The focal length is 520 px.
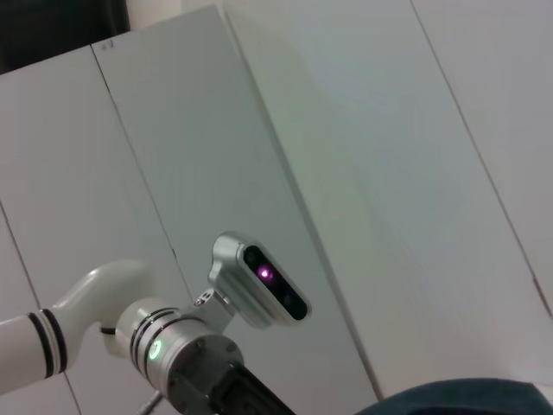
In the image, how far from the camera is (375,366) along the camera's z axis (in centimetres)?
128.3

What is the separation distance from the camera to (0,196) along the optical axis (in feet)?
4.483

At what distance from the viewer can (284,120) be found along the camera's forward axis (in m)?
1.247

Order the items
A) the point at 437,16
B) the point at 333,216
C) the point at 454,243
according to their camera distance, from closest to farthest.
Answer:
1. the point at 437,16
2. the point at 454,243
3. the point at 333,216

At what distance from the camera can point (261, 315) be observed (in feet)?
1.351

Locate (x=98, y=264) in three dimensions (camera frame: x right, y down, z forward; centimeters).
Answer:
(-48.4, 14.6, 138.4)

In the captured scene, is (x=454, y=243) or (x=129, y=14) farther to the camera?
(x=129, y=14)

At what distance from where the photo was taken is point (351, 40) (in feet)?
2.616

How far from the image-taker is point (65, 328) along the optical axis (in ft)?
1.417

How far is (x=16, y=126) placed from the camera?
1.369 meters

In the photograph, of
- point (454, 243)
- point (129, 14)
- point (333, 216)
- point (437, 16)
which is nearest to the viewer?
point (437, 16)

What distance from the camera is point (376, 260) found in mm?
1029

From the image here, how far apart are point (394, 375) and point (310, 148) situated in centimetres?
54.3

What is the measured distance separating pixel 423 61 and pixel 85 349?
1.152 m

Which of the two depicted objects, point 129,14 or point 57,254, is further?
point 129,14

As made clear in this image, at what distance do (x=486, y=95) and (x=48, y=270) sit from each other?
3.910ft

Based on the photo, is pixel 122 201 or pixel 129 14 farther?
pixel 129 14

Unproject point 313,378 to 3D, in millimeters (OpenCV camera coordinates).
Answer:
(84, 454, 1411)

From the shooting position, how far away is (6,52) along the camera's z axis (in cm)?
353.2

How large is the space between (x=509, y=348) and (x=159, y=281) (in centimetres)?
93.2

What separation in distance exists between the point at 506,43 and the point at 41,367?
50.8 cm

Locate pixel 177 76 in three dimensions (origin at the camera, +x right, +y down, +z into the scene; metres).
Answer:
(-0.279, -0.355, 1.403)

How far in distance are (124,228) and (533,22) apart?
1137 millimetres
